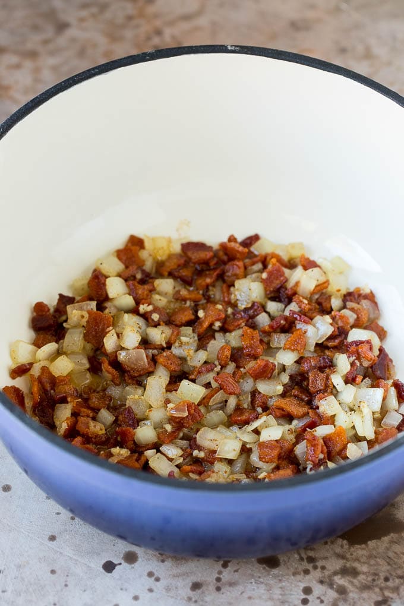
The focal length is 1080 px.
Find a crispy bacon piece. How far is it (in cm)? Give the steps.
Pixel: (289, 407)
Edge pixels: (271, 407), (308, 408)
Size in pixels = √((308 − 271)² + (408 − 407)²) = 37 px
Physical size ≈ 1.9 cm
Depth = focal length × physical size / size in pixels = 1080 × 1.9 / 37 = 55.5 cm
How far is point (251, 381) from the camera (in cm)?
57.3
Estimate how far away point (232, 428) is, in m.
0.55
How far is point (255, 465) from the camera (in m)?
0.54
